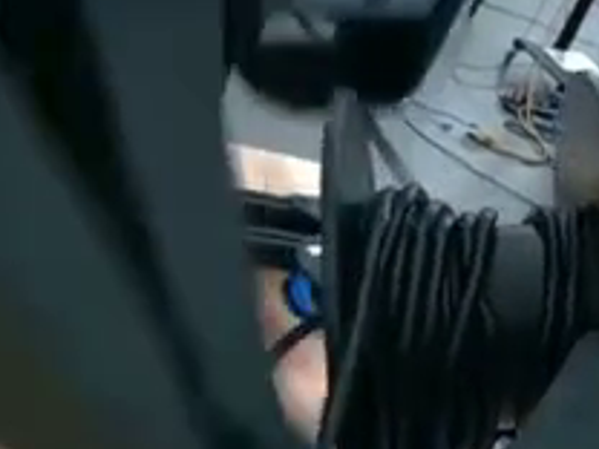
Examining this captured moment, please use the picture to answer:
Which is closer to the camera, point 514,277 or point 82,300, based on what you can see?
point 82,300

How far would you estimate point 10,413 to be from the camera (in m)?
0.088

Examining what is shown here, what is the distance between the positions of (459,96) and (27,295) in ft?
12.918

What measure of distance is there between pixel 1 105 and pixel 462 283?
0.059 m

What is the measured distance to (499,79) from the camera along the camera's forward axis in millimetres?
4302

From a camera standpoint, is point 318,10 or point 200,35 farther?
point 318,10

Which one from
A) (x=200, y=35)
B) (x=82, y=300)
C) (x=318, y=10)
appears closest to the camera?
(x=82, y=300)

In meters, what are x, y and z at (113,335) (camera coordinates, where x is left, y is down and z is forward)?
(0.015, 0.009, 0.085)

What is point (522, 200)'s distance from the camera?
3.226 m

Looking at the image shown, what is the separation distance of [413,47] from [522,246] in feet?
0.221

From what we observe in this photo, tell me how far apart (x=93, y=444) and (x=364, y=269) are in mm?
52

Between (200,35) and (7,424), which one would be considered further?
(200,35)

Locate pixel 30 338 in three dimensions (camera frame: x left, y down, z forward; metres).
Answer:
(0.021, 0.009, 0.084)

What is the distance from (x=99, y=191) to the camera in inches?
3.75

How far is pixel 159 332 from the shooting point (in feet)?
0.288

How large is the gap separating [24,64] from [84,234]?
28 mm

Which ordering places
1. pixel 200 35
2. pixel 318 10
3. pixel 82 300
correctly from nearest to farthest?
pixel 82 300, pixel 200 35, pixel 318 10

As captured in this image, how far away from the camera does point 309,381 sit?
0.607m

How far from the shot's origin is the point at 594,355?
9.0 cm

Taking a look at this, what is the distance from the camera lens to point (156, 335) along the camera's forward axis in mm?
88

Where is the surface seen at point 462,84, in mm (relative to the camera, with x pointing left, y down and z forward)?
(-726, -623, 4082)

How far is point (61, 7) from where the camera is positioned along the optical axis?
106 millimetres
